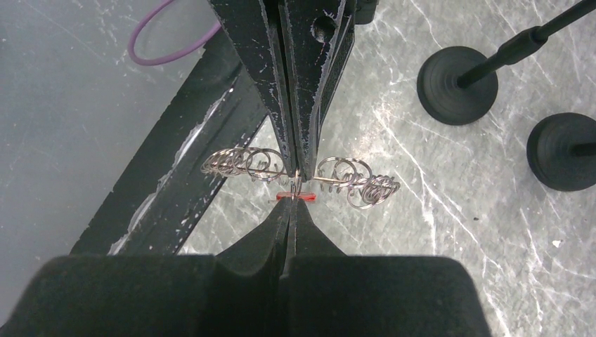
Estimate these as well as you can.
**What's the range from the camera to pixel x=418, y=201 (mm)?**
Approximately 420mm.

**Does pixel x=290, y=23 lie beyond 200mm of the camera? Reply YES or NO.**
NO.

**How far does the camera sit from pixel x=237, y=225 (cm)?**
That's 41cm.

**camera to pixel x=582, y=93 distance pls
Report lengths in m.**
Its depth is about 0.43m.

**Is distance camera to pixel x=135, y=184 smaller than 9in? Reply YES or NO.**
NO.

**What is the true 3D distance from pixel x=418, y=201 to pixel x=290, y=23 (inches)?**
Somewhere around 15in.

